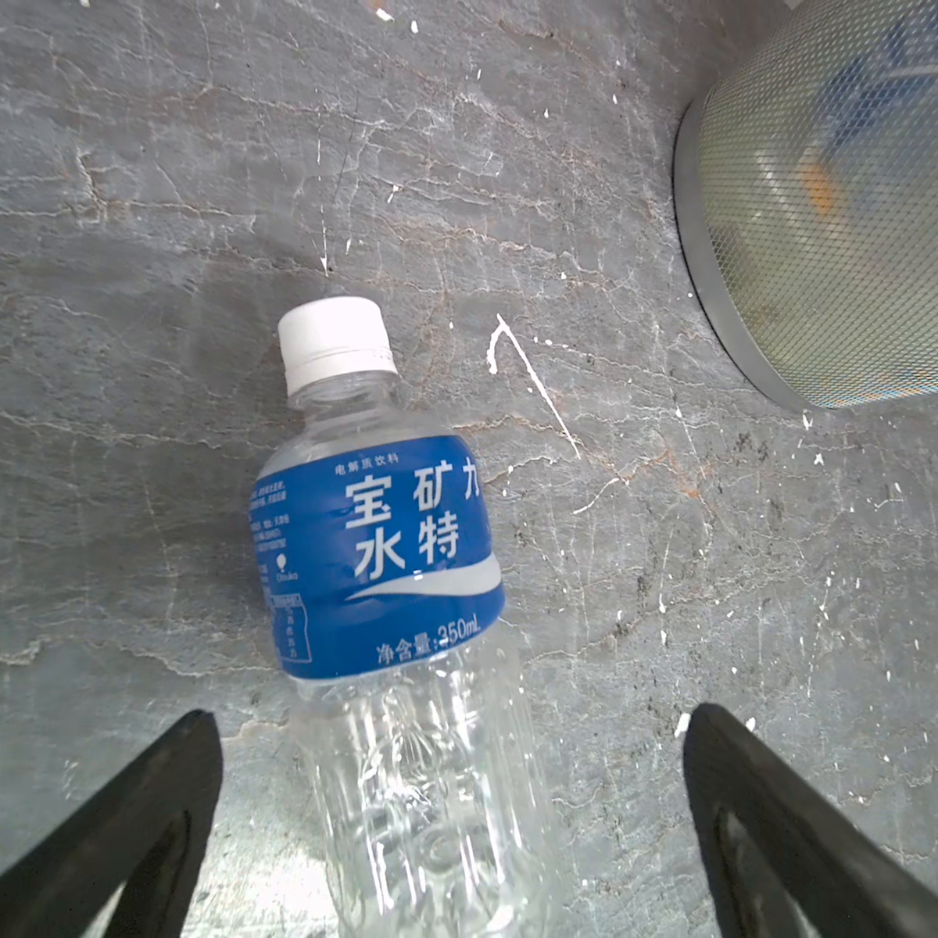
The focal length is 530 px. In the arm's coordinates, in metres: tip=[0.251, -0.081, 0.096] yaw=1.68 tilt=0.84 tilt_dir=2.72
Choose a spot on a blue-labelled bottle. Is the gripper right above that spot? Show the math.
Blue-labelled bottle: pixel (381, 574)
Spot straight below the gripper: (385, 711)
Error right in the picture ≈ -0.005 m
Error up in the picture ≈ 0.028 m
Picture right, in the arm's axes = (cos(yaw), sin(yaw)) = (cos(1.68), sin(1.68)) = (-0.109, 0.994)
Picture up, in the arm's axes = (-sin(yaw), cos(yaw)) = (-0.994, -0.109)
Move = error right × picture right + error up × picture up = -0.005 × (-0.109, 0.994) + 0.028 × (-0.994, -0.109) = (-0.027, -0.008) m
Goal = tip + move = (0.251, -0.081) + (-0.027, -0.008) = (0.224, -0.089) m
Distance to move = √((-0.027)² + (-0.008)²) = 0.028 m
Lined up (within 0.02 m)? 0.028 ≥ 0.02, so no
